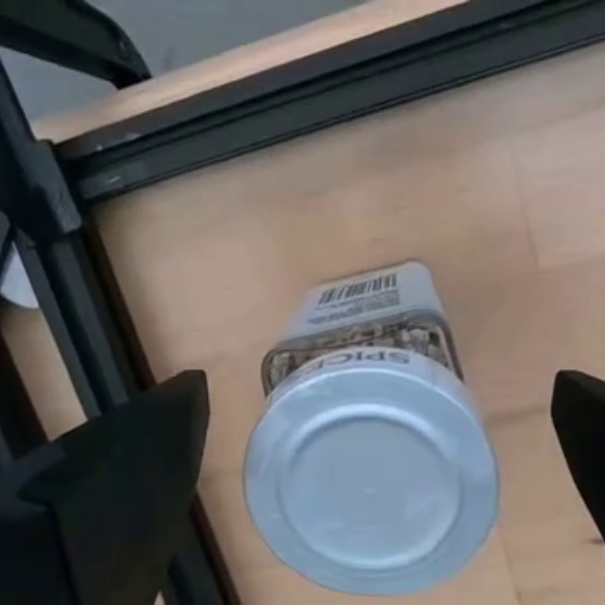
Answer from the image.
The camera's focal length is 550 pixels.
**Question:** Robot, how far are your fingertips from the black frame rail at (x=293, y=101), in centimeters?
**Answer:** 10 cm

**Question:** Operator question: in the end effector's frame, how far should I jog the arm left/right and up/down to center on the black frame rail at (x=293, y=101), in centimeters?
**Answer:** left: 2 cm / up: 6 cm

